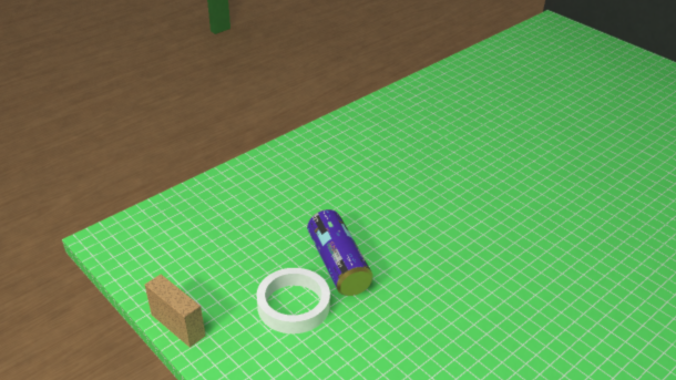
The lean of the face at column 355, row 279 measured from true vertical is 0 degrees.
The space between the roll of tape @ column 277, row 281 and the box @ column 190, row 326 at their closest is 3.0 inches.
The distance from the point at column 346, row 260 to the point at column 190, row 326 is 8.8 inches.
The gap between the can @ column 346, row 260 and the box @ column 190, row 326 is 7.2 inches.
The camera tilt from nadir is 51 degrees.
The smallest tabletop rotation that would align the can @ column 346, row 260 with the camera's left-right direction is 70 degrees.
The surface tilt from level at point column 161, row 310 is 90 degrees.
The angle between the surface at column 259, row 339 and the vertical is 90 degrees.
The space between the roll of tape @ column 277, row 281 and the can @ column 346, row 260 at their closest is 0.4 inches.
